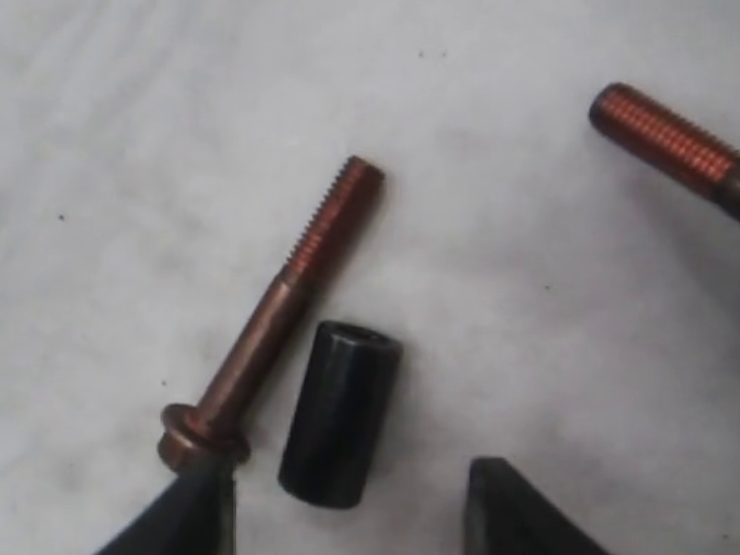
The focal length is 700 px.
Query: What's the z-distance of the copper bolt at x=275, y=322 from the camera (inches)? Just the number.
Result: 5.6
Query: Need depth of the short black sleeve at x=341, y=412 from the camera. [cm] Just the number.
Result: 13.6
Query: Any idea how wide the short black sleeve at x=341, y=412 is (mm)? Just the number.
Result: 18
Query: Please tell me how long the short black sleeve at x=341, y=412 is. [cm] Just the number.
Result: 3.6
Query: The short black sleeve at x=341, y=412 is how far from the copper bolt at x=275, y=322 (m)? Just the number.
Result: 0.023
